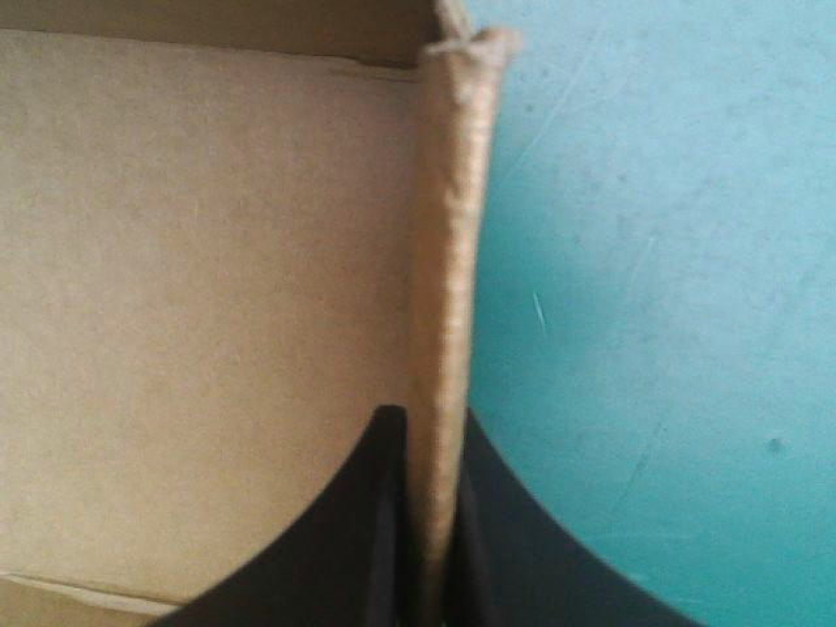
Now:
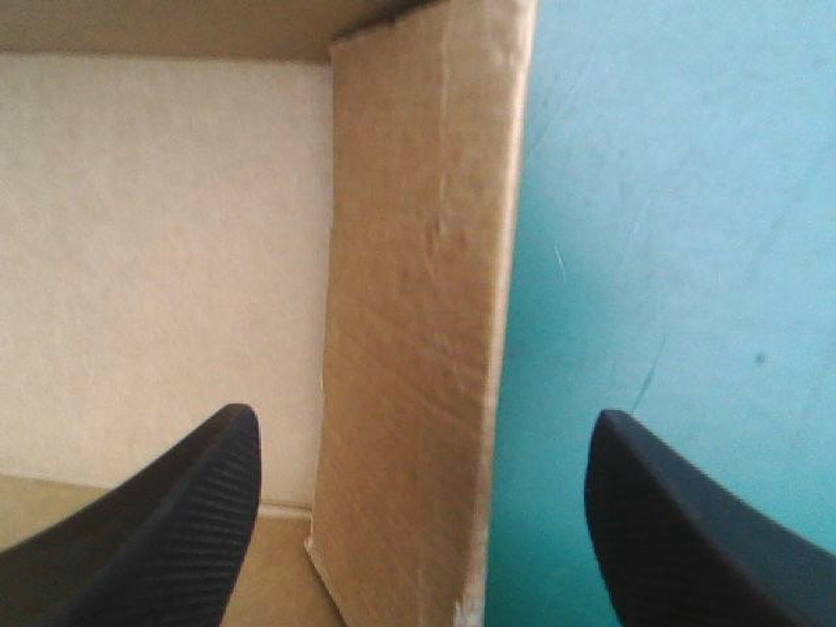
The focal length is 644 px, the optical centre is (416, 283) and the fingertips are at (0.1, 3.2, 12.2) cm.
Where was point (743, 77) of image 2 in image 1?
[781, 84]
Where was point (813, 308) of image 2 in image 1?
out of view
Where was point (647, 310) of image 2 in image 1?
[642, 380]
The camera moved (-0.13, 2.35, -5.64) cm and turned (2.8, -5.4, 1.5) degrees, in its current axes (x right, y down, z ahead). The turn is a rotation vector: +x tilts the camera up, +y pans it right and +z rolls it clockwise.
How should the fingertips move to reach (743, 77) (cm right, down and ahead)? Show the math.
In image 1: (781, 84)
Lens distortion: small
Corrected for the turn = (781, 84) rotated by (-2.8, 5.4, -1.5) degrees = (854, 97)
Disparity in x = 854 − 743 = 111 px
Pixels from centre = 854 − 416 = 438 px
Depth = (focal length × move right − pixels from centre × move ahead) / disparity = (644 × (-0.13) − 438 × (-5.64)) / 111 = (-83.72 − (-2470.32)) / 111 = 2386.6 / 111 = 21.5 cm
Right of the camera = (x − centre x) × depth / focal length = (743 − 416) × 21.5 / 644 = 10.9 cm
Down from the camera = (y − centre y) × depth / focal length = (77 − 283) × 21.5 / 644 = -6.9 cm
Offset = (right, down, depth) − fingertips = (10.9, -6.9, 21.5) − (0.1, 3.2, 12.2) = (10.8, -10.1, 9.3) cm
Would closing now pinch that exact spot? no
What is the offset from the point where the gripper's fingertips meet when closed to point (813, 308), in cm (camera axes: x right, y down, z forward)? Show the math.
In image 1: out of view, so can't triangulate
Depth ≈ 21.9 cm
Right of the camera ≈ 13.3 cm
Down from the camera ≈ 0.9 cm
Offset = (right, down, depth) − fingertips = (13.3, 0.9, 21.9) − (0.1, 3.2, 12.2) = (13.2, -2.3, 9.7) cm
Would closing now pinch that exact spot? no
